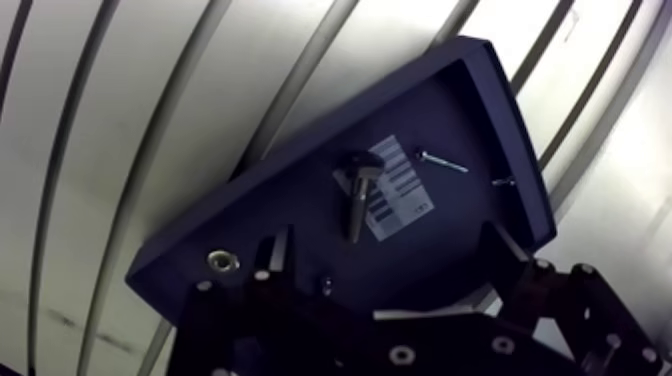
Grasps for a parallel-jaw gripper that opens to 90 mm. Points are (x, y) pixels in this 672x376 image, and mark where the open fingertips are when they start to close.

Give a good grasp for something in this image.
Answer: [[304, 187], [402, 208]]

